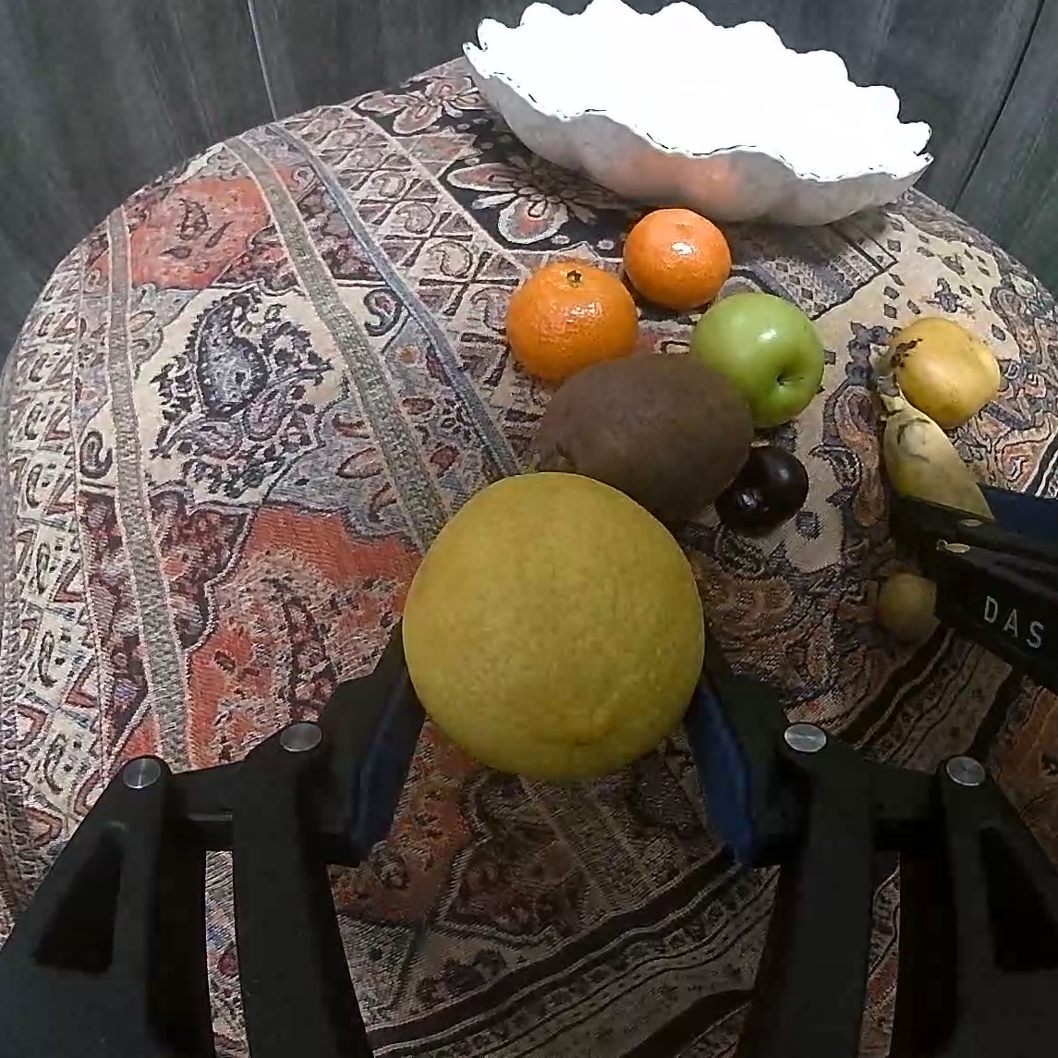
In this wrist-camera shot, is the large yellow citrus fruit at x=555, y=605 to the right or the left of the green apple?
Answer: left
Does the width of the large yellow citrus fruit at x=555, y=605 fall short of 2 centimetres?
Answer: no
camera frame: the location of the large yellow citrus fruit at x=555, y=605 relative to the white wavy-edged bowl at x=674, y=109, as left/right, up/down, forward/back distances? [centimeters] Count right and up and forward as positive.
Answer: [-8.7, -28.6, -25.4]
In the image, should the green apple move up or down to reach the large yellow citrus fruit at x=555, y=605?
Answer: down
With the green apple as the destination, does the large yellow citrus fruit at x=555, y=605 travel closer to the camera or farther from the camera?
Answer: farther
